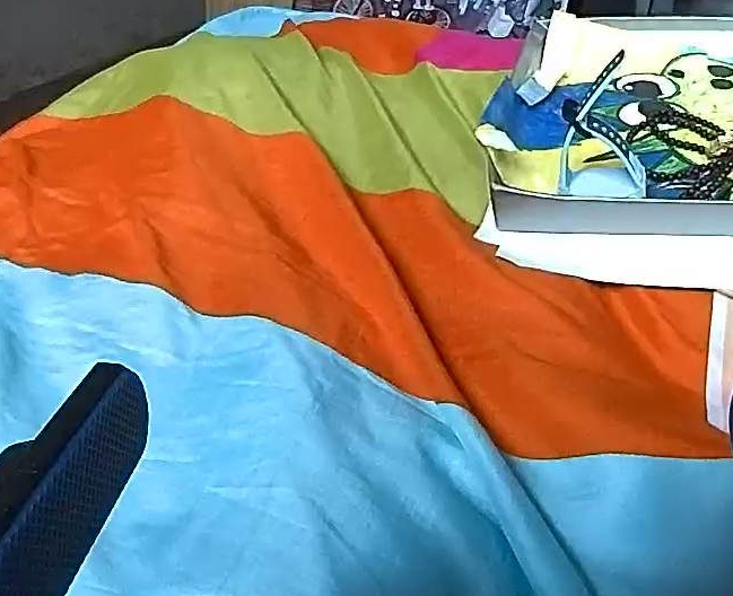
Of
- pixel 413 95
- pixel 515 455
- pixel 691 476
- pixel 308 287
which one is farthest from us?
pixel 413 95

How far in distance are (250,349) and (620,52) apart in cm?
42.1

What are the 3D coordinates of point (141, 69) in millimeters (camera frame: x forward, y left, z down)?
(567, 202, -194)

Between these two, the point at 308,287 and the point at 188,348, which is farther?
the point at 308,287

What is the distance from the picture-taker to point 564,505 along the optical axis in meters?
0.251

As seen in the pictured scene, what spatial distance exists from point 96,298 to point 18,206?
138 mm

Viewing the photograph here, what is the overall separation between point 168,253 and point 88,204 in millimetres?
96

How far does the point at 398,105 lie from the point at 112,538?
436mm

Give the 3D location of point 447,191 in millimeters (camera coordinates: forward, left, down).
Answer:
(466, -55, -72)

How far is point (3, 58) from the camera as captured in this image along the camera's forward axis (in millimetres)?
1837

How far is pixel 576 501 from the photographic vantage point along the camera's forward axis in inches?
9.91

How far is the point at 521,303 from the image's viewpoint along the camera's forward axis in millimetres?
355

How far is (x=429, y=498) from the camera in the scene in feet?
0.812

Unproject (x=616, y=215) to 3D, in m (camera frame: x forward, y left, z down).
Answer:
(0.391, -0.148, -0.047)

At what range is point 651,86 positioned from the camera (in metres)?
0.507

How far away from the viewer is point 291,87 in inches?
21.55

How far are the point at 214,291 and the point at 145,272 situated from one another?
0.042m

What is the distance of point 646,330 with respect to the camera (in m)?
0.367

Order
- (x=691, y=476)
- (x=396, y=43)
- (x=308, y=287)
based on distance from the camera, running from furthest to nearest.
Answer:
(x=396, y=43), (x=308, y=287), (x=691, y=476)

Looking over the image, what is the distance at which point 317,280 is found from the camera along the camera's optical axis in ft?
1.208

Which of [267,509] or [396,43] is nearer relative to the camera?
[267,509]

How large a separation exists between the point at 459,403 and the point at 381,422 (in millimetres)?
33

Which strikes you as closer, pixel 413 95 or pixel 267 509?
pixel 267 509
